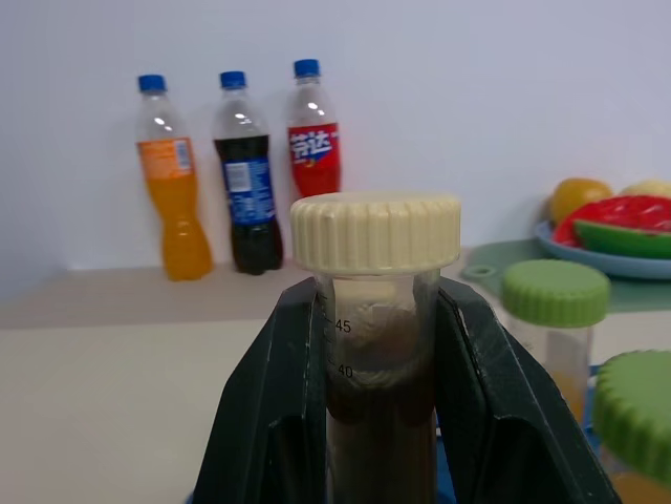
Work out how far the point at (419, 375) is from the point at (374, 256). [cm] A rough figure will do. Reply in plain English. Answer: As the crow flies, the point at (419, 375) to the point at (374, 256) is 3 centimeters.
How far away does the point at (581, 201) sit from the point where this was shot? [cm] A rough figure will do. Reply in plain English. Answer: The point at (581, 201) sits 50 centimeters from the camera.
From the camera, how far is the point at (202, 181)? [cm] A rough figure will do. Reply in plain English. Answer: The point at (202, 181) sits 56 centimeters from the camera.
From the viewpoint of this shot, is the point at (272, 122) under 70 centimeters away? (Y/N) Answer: Y
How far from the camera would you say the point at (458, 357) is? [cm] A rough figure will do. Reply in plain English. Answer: From the lens, the point at (458, 357) is about 7 centimeters away.
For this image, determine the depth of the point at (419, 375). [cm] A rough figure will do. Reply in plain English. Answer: From the viewpoint of this photo, the point at (419, 375) is 8 centimeters away.
